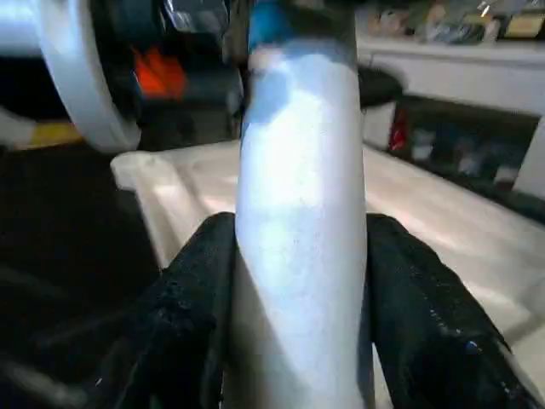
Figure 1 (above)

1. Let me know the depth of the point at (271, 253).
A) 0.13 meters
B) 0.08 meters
B
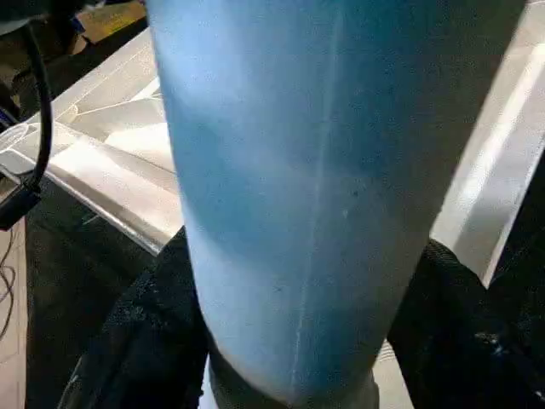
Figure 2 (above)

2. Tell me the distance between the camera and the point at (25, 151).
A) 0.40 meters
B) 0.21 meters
A
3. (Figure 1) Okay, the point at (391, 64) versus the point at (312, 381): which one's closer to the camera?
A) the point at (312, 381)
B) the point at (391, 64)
A
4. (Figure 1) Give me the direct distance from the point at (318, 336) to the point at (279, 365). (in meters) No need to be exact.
0.01 meters.
